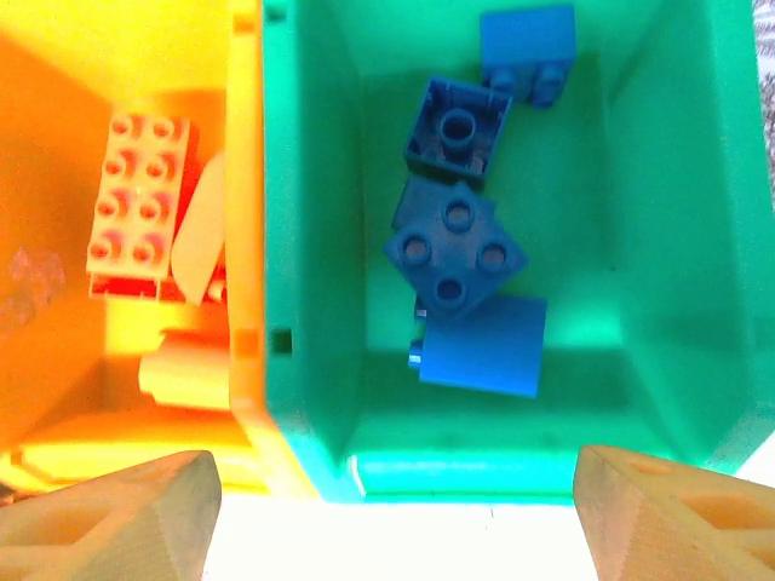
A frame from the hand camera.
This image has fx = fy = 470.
Prompt: In this picture, the green bin @ x=684, y=205 is left of the gripper or right?
Response: To reach the green bin @ x=684, y=205, the hand has to go right.

Prompt: Say whether I should move up or down, in my camera's view, to point at the green bin @ x=684, y=205.
Response: To point straight at the green bin @ x=684, y=205, the robot's hand shifts in its camera picture up.

Prompt: How far ahead, along the approach direction, is the green bin @ x=684, y=205 from the gripper fingers?
Response: The forward offset of the green bin @ x=684, y=205 from the gripper's fingertips along the gripper's axis is 5.5 centimeters.

